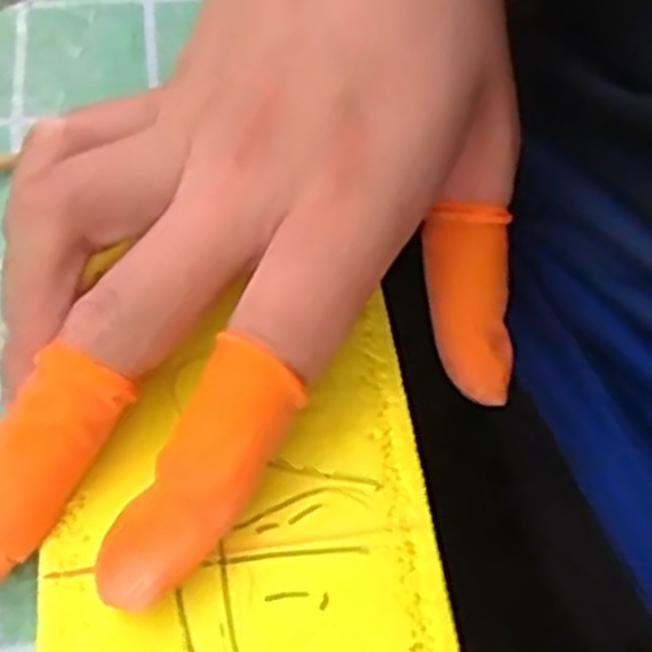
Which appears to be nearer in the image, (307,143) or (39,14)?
(307,143)

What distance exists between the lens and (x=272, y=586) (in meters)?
0.203

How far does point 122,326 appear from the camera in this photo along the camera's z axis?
0.198 m

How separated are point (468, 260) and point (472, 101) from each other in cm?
4.0

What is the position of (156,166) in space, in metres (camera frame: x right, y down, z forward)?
(-0.038, -0.036, 0.218)

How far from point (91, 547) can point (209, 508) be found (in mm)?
30

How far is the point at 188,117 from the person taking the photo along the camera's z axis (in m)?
0.225

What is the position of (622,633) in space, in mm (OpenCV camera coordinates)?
(121, 125, 417)

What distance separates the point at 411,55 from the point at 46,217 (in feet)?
0.284

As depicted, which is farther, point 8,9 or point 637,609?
point 637,609

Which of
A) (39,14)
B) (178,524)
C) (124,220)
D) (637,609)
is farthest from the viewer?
(637,609)

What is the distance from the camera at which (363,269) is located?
20.8cm

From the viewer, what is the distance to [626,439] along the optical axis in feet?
1.051

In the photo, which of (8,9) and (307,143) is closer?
(307,143)

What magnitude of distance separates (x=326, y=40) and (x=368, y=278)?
0.053 meters

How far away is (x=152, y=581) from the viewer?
189 mm

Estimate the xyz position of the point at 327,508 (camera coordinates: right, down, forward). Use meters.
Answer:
(0.000, 0.038, 0.212)

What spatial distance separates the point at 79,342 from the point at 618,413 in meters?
0.189

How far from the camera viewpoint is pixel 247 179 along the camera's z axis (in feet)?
0.693

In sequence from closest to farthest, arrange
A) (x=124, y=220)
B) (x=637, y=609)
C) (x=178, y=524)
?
1. (x=178, y=524)
2. (x=124, y=220)
3. (x=637, y=609)

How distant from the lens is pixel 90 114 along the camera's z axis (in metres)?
0.229

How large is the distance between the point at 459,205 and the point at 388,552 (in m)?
0.082

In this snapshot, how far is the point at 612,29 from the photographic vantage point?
0.267 meters
